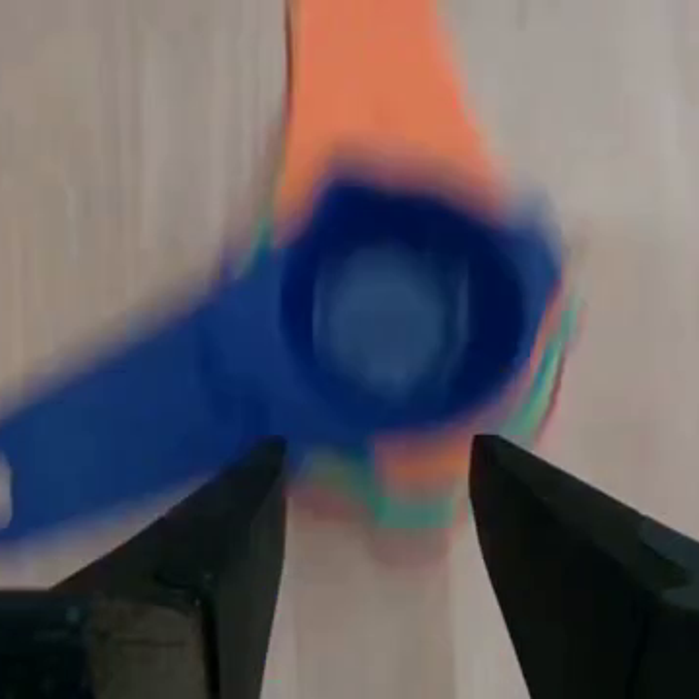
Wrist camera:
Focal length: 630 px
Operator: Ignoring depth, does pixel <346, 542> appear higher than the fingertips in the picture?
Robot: Nope.
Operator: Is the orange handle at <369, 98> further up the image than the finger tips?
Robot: Yep.
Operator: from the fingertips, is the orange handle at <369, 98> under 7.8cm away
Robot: Nope.
